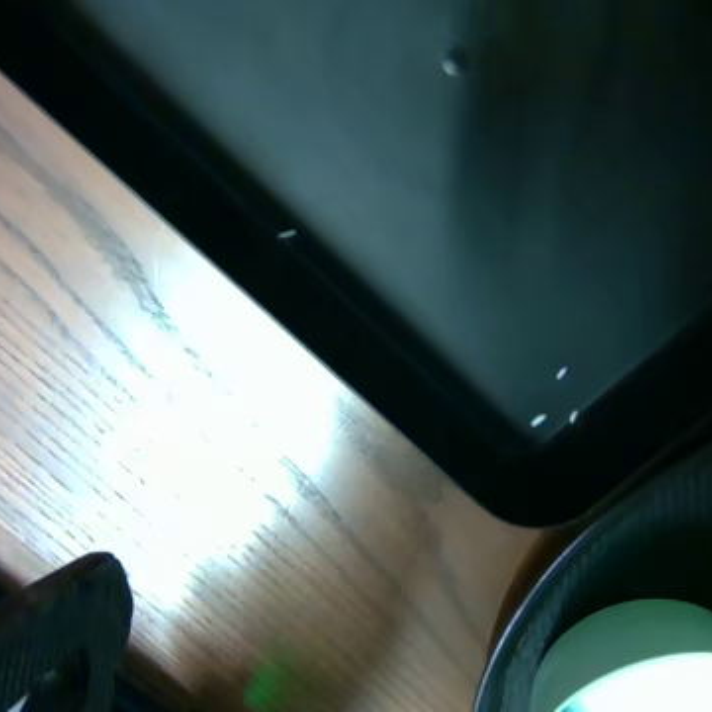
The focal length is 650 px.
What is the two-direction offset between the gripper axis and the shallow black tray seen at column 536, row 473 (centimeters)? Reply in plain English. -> It's 3.9 centimeters to the right and 7.9 centimeters down in the gripper's frame.
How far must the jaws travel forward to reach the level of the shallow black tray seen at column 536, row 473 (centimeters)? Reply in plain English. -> It's 13.6 centimeters.
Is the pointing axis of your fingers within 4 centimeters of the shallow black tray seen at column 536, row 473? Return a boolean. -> false
